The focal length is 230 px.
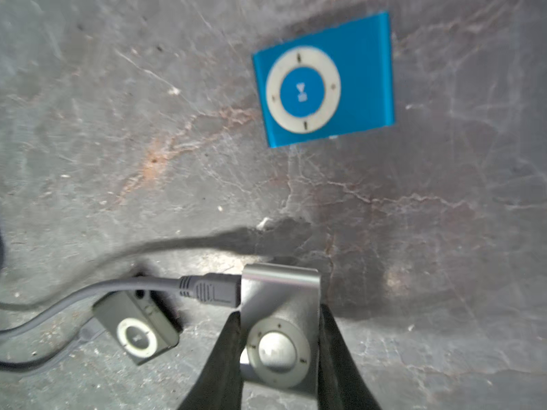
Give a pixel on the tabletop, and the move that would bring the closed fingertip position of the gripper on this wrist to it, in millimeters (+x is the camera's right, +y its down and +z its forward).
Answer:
[448,248], offset (63, -33, -13)

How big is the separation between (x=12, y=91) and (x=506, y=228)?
0.22m

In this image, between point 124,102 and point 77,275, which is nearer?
point 124,102

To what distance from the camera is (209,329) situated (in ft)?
0.40

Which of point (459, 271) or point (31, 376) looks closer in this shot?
point (459, 271)

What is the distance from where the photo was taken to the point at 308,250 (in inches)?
3.82

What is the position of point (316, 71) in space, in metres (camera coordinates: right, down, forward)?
(0.013, -0.037, 0.068)

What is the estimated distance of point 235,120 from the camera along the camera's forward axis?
0.293 ft

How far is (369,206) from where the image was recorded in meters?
0.09

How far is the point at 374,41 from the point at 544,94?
5.2cm

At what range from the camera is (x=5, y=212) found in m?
0.14

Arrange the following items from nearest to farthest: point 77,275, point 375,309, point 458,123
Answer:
point 458,123, point 375,309, point 77,275

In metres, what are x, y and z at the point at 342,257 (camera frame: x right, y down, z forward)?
(0.028, 0.020, 0.094)

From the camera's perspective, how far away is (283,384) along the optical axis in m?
0.08

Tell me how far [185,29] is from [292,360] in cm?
11.7

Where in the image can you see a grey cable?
(93, 288)

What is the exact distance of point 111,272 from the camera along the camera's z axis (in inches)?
5.10

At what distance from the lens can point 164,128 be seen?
0.320 feet

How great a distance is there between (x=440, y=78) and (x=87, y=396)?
0.27 metres
